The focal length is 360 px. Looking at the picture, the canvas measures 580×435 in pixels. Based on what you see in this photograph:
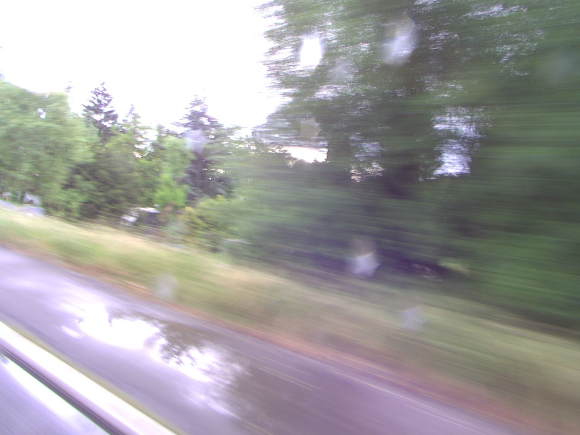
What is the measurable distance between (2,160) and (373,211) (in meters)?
16.6

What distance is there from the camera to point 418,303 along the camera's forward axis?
13.4 feet

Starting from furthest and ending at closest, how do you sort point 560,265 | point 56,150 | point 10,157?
point 56,150 → point 10,157 → point 560,265

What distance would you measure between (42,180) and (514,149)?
18097 millimetres

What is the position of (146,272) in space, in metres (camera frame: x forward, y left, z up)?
(5.84, 2.35, -0.86)

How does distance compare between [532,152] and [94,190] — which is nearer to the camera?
[532,152]

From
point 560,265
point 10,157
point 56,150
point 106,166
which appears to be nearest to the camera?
point 560,265

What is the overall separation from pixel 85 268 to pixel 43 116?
14.9m

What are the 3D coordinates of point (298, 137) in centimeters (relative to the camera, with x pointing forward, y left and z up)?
(538, -14, 115)

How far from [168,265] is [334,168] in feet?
10.2

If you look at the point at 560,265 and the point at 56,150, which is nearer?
the point at 560,265

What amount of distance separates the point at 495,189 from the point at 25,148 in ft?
57.6

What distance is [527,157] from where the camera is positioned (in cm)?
274

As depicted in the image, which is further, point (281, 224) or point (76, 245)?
point (76, 245)

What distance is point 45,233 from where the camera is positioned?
23.9ft

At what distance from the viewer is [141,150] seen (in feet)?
93.5

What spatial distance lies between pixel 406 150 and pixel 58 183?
16186 mm

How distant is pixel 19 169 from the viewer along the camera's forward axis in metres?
15.1

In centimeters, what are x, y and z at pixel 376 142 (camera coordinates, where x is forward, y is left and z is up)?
(429, -103, 86)

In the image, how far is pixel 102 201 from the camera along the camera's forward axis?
693 inches

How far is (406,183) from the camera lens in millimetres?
6646

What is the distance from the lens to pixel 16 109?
1608 cm

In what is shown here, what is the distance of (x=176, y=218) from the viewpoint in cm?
2363
